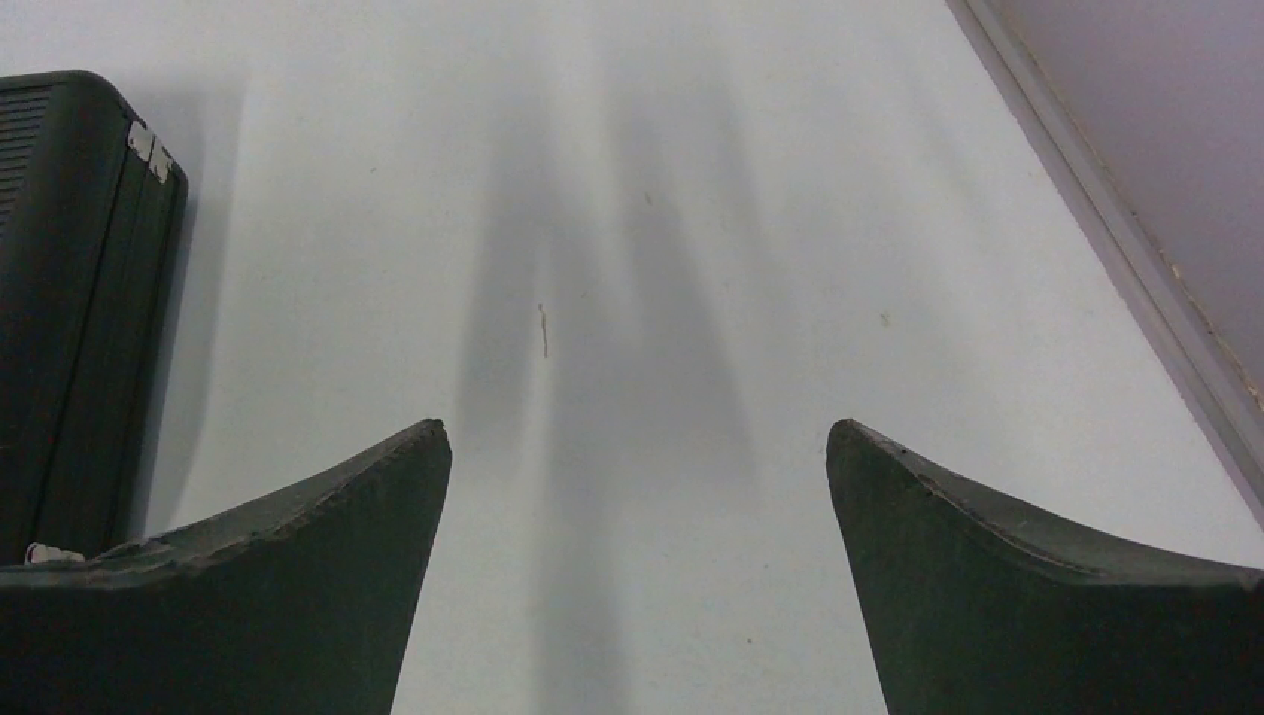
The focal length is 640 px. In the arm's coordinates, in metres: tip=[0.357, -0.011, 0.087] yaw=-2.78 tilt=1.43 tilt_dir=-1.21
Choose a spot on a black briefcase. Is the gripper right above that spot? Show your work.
Black briefcase: at (94, 185)
Going straight down, the gripper lands at: (638, 536)
Offset right in the picture ≈ -0.191 m
Offset up in the picture ≈ 0.106 m
Picture right, in the arm's axes = (cos(yaw), sin(yaw)) = (cos(-2.78), sin(-2.78)) = (-0.935, -0.354)
Picture up, in the arm's axes = (-sin(yaw), cos(yaw)) = (0.354, -0.935)
Move = offset right × picture right + offset up × picture up = -0.191 × (-0.935, -0.354) + 0.106 × (0.354, -0.935) = (0.216, -0.031) m
Goal = tip + move = (0.357, -0.011) + (0.216, -0.031) = (0.573, -0.042) m
Length of the move = √(0.216² + (-0.031)²) = 0.218 m
Lined up (within 0.02 m)? 0.218 ≥ 0.02, so no
